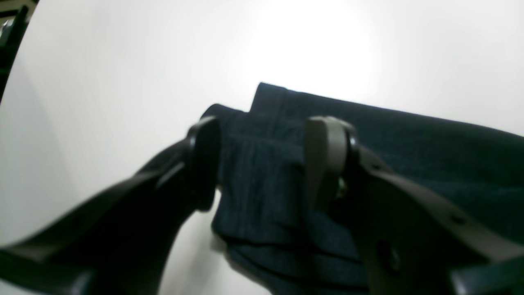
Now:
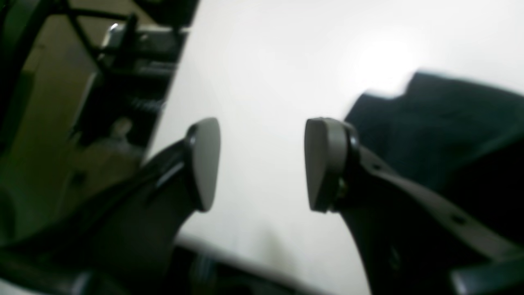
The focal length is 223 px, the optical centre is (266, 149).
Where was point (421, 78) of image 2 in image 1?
[274, 94]
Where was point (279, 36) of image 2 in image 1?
[132, 40]
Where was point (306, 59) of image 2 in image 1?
[161, 68]
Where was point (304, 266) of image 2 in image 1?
out of view
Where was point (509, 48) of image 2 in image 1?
[351, 65]
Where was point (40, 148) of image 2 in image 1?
out of view
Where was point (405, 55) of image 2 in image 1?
[260, 68]
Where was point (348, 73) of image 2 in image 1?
[204, 87]
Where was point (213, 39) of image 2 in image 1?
[54, 38]
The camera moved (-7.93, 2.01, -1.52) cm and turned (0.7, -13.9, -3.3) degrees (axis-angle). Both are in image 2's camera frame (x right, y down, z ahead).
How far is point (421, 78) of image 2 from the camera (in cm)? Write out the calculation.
Match in image 1: (274, 94)
Lens distortion: small
Corrected for the turn = (274, 94) rotated by (-0.7, 13.9, 3.3) degrees = (333, 97)
Disparity in x = 333 - 421 = -88 px
Pixels from centre = 333 - 266 = 67 px
Depth = (focal length * move right - pixels from centre * move ahead) / disparity = (223 * (-7.93) - 67 * (-1.52)) / (-88) = (-1768.39 - (-101.84)) / (-88) = -1666.55 / (-88) = 18.9 cm
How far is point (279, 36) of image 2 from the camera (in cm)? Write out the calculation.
Match in image 1: (132, 40)
Lens distortion: small
Corrected for the turn = (132, 40) rotated by (-0.7, 13.9, 3.3) degrees = (203, 49)
Disparity in x = 203 - 279 = -76 px
Pixels from centre = 203 - 266 = -63 px
Depth = (focal length * move right - pixels from centre * move ahead) / disparity = (223 * (-7.93) - (-63) * (-1.52)) / (-76) = (-1768.39 - 95.76) / (-76) = -1864.15 / (-76) = 24.5 cm
